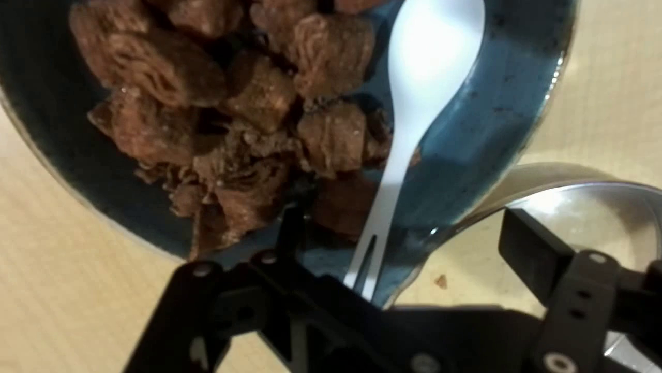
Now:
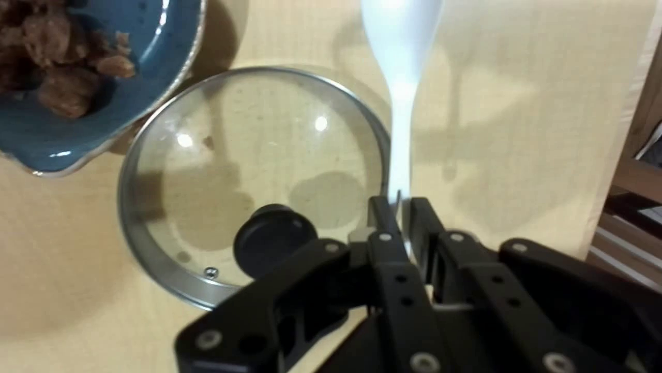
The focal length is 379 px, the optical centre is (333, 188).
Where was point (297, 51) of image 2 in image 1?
[566, 152]
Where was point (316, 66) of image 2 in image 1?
[588, 164]
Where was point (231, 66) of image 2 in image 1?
hidden
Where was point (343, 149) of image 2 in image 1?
hidden
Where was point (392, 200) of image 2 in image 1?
moved
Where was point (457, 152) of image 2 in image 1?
out of view
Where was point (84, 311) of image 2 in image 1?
out of view
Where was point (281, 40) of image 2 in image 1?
[545, 143]
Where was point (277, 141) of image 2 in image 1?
hidden
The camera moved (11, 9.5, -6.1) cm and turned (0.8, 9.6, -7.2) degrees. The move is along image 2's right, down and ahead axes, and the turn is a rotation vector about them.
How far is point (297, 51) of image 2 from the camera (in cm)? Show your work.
In image 1: (566, 152)
Lens distortion: small
Corrected for the turn = (566, 152) rotated by (-0.8, -9.6, 7.2) degrees = (488, 183)
Parallax in x = 488 - 297 = 191 px
Pixels from centre = 488 - 333 = 155 px
Depth = (focal length × move right - pixels from centre × move ahead) / parallax = (379 × 11 - 155 × (-6.1)) / 191 = (4169 - (-945.5)) / 191 = 5114.5 / 191 = 26.8 cm
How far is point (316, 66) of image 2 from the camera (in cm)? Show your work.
In image 1: (588, 164)
Lens distortion: small
Corrected for the turn = (588, 164) rotated by (-0.8, -9.6, 7.2) degrees = (505, 197)
Parallax in x = 505 - 316 = 189 px
Pixels from centre = 505 - 333 = 172 px
Depth = (focal length × move right - pixels from centre × move ahead) / parallax = (379 × 11 - 172 × (-6.1)) / 189 = (4169 - (-1049.2)) / 189 = 5218.2 / 189 = 27.6 cm
